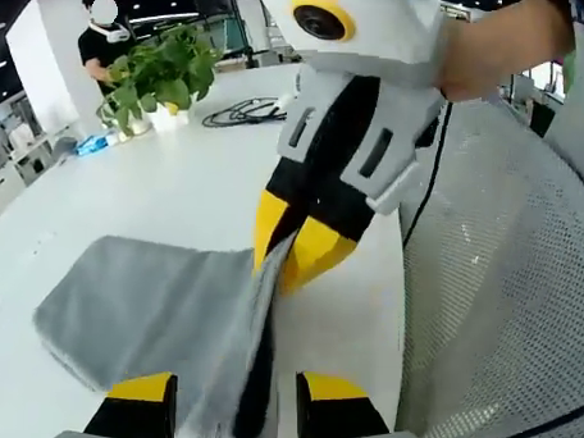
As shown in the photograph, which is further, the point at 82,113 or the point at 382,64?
the point at 82,113

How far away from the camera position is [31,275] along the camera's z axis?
29.0 cm

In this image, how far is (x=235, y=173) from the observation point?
434 millimetres

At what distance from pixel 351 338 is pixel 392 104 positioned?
175 millimetres

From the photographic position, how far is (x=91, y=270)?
0.281 m

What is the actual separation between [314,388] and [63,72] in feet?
11.803

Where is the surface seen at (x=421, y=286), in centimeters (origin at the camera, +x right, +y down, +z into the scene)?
(13.1, 6.1, 24.2)

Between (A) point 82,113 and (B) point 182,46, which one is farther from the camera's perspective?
(A) point 82,113

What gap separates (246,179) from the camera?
41.3 cm

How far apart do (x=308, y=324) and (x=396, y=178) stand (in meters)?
0.150

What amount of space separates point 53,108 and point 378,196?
3891 mm

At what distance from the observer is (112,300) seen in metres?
0.243

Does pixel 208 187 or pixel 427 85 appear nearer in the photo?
pixel 427 85

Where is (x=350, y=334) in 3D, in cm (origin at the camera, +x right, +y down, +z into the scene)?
(5.1, 9.4, 20.7)

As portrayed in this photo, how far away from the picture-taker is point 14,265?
1.042 ft

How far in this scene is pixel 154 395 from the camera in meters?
0.072

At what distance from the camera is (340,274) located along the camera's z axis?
10.15 inches
